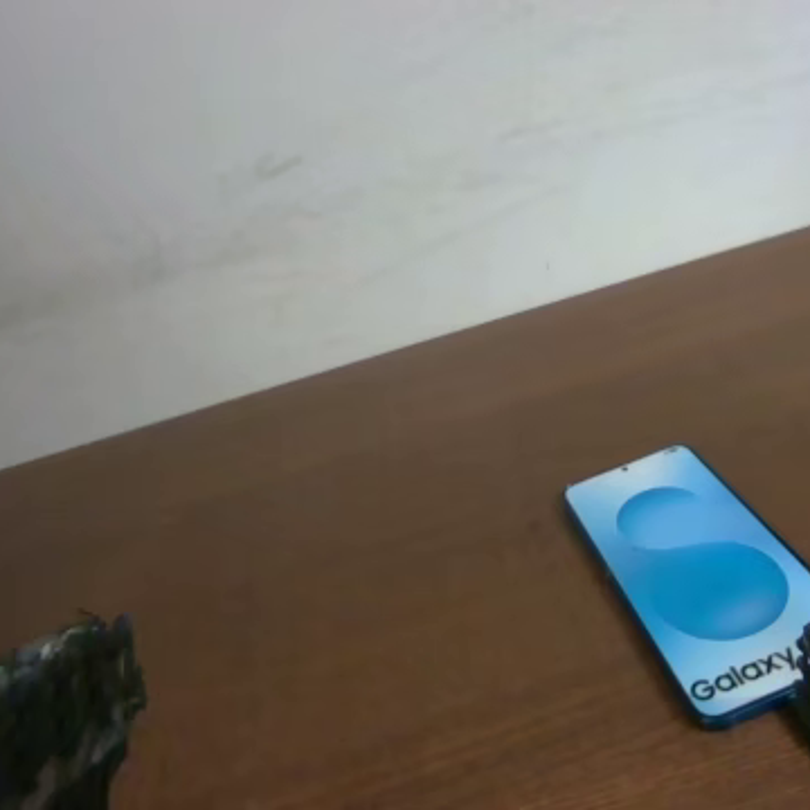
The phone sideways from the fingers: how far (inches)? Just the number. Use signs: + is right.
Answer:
+4.0
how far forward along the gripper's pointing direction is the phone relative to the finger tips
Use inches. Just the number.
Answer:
6.8
